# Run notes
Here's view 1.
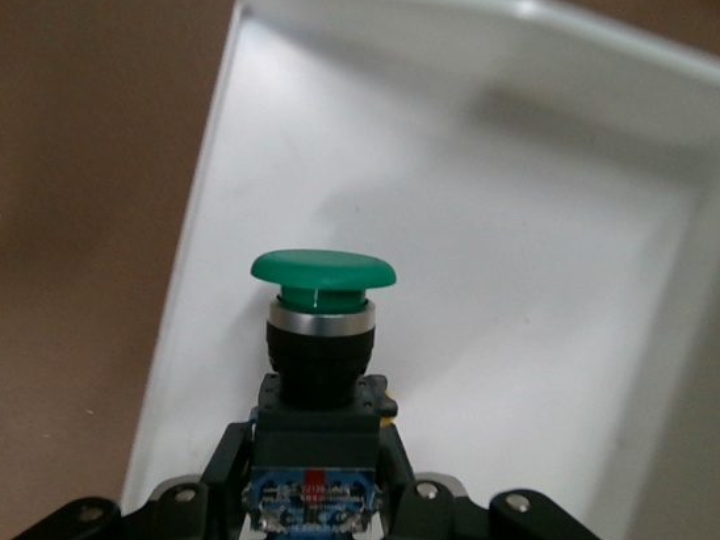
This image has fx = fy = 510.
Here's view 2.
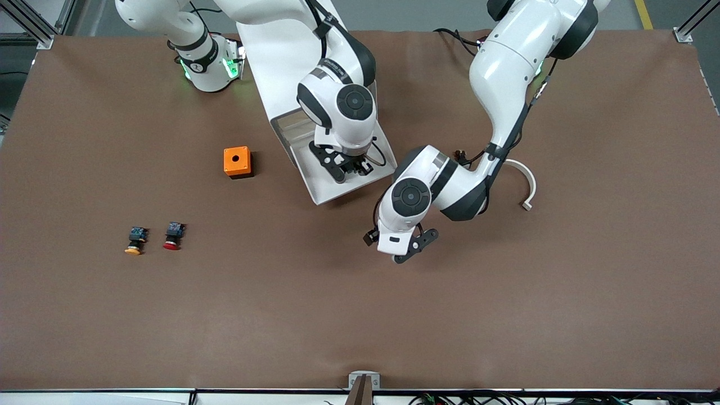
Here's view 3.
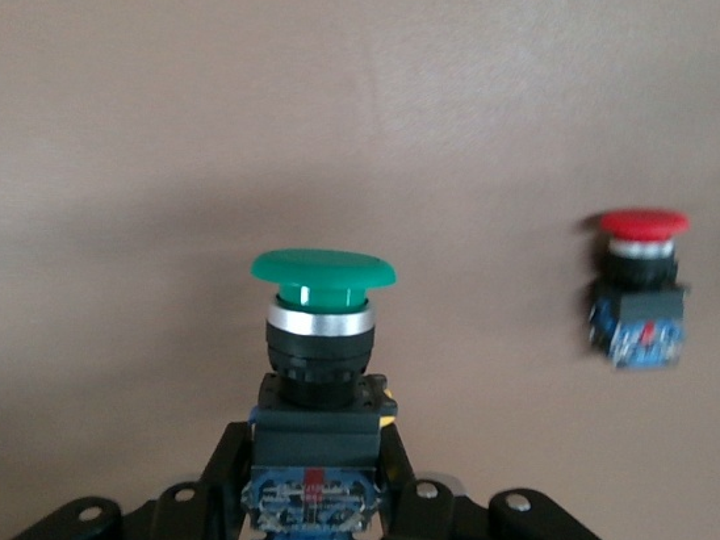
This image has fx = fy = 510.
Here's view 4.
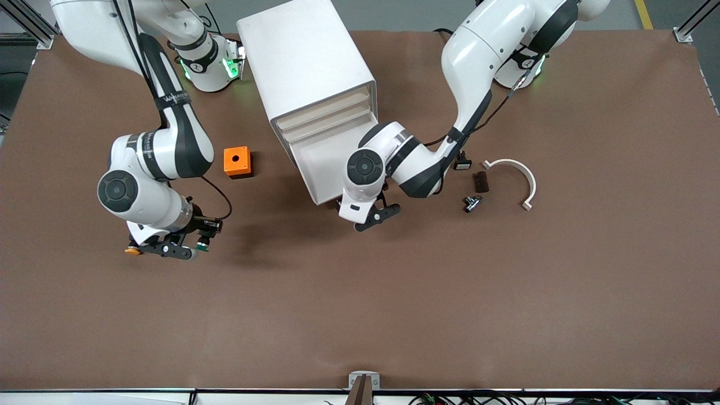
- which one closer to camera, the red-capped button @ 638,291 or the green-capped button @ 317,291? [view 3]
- The green-capped button
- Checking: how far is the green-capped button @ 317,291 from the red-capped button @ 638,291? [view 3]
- About 19.4cm
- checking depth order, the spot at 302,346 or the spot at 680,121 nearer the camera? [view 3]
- The spot at 302,346
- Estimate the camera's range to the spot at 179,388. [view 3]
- About 28.4cm
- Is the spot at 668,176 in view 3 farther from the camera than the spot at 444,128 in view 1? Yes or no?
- Yes
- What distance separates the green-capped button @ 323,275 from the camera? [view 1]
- About 12.8cm
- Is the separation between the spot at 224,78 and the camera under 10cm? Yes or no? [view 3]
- No
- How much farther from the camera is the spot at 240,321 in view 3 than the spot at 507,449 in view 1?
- 6.1cm
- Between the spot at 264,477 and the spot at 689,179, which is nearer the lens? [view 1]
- The spot at 264,477
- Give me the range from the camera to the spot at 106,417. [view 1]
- About 26.3cm
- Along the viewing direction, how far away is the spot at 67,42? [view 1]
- About 23.3cm
